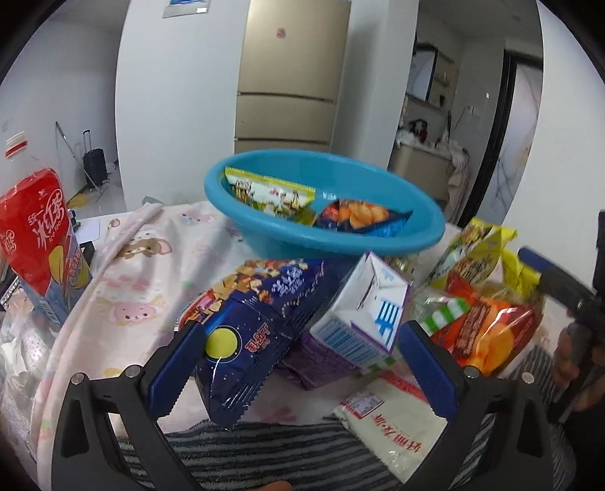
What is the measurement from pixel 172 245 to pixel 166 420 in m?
0.219

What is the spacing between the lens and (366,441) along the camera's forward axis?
0.111 m

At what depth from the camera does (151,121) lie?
45.67 inches

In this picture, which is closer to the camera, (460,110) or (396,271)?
(396,271)

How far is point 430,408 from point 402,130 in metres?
1.712

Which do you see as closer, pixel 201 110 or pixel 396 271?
pixel 396 271

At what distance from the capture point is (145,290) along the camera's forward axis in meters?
0.217

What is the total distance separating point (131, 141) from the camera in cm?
118.1

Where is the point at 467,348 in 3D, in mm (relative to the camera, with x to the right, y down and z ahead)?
(121, 69, 129)

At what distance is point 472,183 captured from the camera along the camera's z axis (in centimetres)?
161.0

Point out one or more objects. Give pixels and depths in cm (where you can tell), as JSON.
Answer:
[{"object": "round blue plastic basin", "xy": [265, 241]}, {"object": "dark blue foil snack bag", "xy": [246, 332], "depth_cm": 11.1}]

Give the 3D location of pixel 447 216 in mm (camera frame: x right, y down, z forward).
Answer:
(1322, -342, 1808)

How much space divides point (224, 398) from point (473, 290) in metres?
0.202

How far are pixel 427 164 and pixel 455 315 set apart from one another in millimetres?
1709

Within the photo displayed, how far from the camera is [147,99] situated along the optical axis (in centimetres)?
104.5

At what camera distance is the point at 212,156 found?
4.871 feet

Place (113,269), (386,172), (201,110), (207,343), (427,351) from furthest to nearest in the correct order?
(201,110) > (386,172) > (113,269) > (207,343) > (427,351)

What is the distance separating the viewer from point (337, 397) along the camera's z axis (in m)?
0.168
